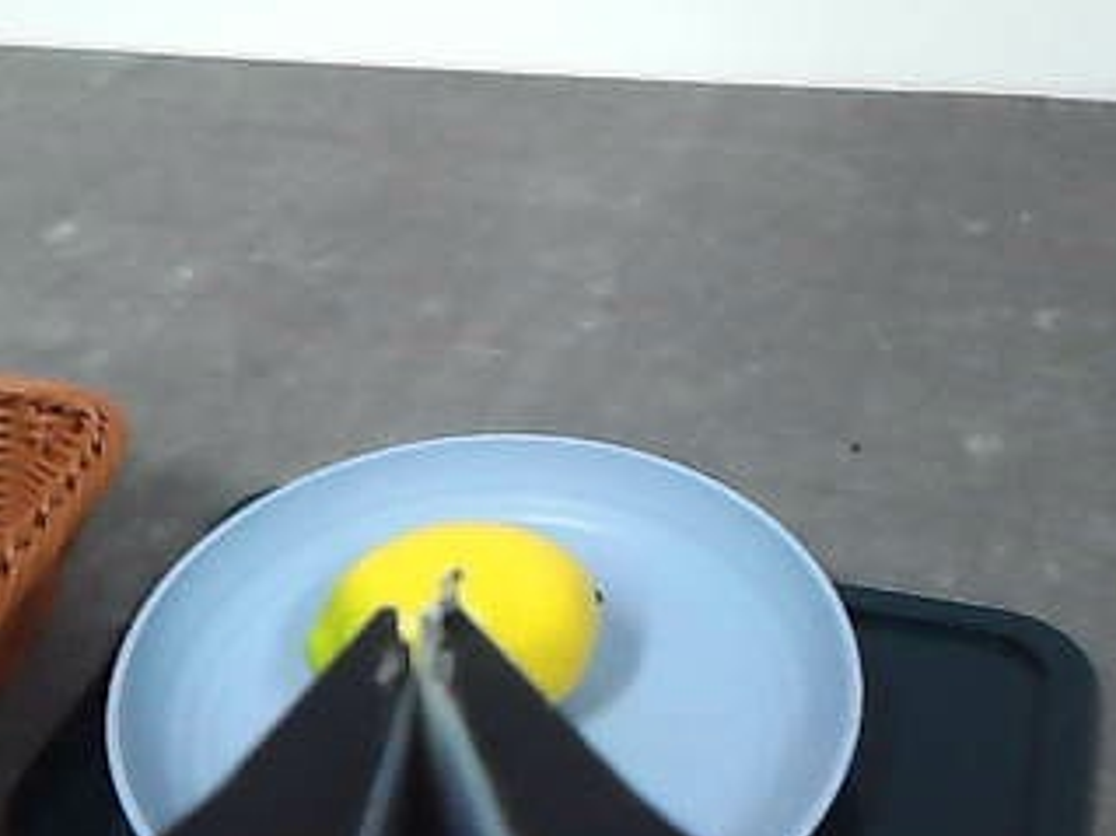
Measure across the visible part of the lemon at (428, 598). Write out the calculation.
True size: about 7.0 cm
Opposite edges: (332, 587), (600, 619)
Size in pixels = sqrt((600 - 332)^2 + (619 - 587)^2) = 270 px
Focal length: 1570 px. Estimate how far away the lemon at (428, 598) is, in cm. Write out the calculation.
Distance = focal length * true size / size in pixels = 1570 * 7.0 / 270 = 40.7 cm
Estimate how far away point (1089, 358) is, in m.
0.554
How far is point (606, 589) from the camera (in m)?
0.460
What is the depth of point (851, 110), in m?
0.735
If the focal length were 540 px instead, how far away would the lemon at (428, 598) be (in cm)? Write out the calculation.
Distance = focal length * true size / size in pixels = 540 * 7.0 / 270 = 14.0 cm
